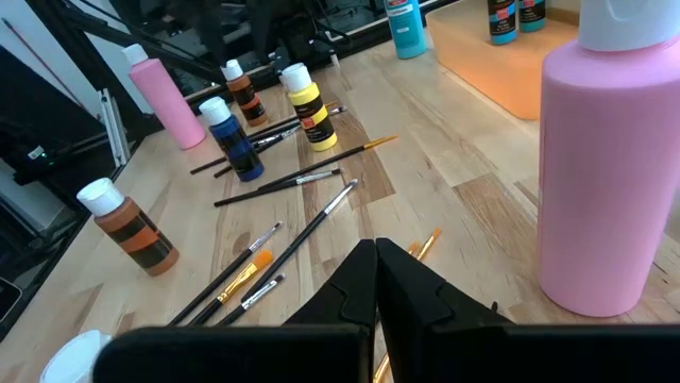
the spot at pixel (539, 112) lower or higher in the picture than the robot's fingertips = Higher.
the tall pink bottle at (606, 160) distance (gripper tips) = 0.094 m.
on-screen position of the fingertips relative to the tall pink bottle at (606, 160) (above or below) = Below.
